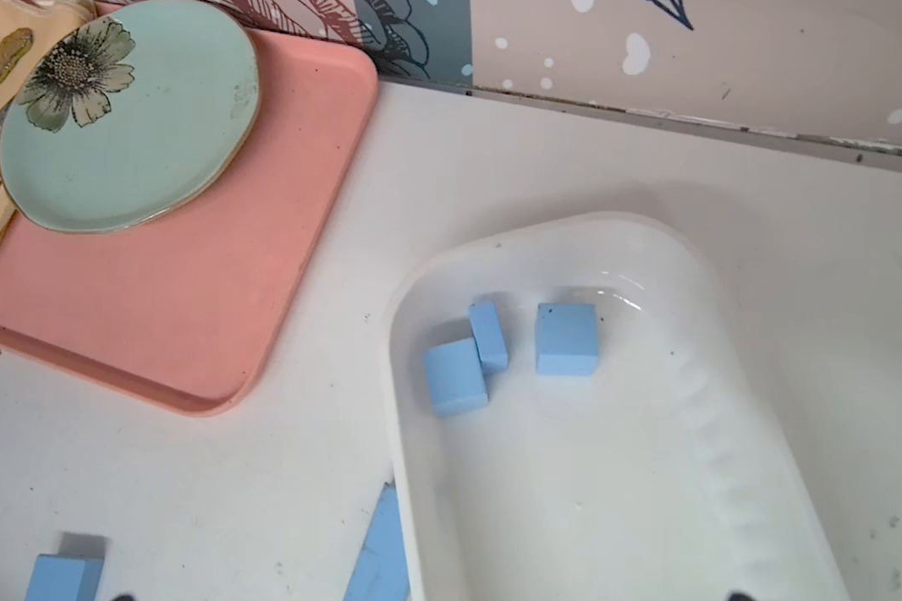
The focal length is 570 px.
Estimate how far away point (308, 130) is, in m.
0.411
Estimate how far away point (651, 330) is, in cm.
32.3
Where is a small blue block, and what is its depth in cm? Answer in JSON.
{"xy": [568, 324], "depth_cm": 30.3}
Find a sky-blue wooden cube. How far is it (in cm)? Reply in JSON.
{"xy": [455, 380], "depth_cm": 29.9}
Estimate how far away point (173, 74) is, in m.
0.437
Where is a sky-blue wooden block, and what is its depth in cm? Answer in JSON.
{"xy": [60, 595], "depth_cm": 30.1}
